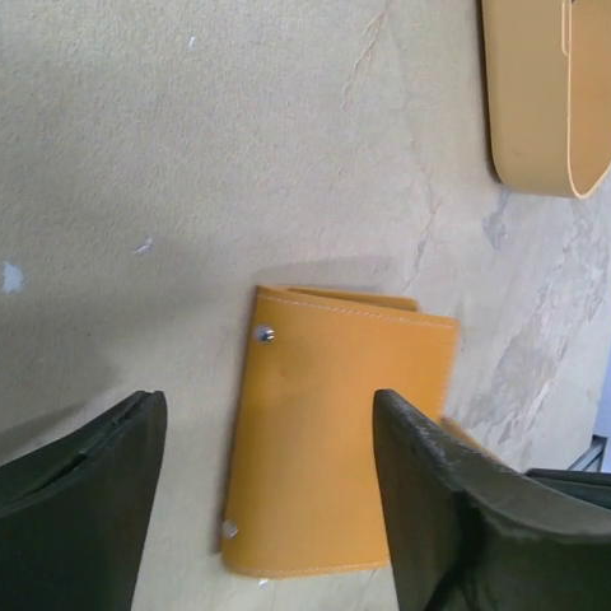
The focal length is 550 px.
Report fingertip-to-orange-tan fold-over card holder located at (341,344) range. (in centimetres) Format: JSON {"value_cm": 5.1}
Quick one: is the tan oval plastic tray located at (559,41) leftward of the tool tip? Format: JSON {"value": false}
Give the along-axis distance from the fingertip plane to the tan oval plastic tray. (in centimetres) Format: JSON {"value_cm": 16.5}
